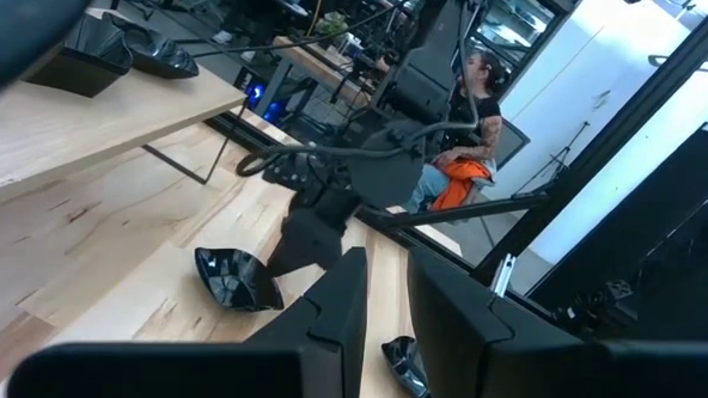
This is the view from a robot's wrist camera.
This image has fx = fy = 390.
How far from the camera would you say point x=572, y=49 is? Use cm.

356.8 centimeters

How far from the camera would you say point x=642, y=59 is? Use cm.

348.0 centimeters

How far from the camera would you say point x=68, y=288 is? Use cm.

32.7 centimeters

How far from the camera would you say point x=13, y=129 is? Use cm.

23.2 centimeters

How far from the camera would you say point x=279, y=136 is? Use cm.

86.1 centimeters

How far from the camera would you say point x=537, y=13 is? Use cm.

365.1 centimeters

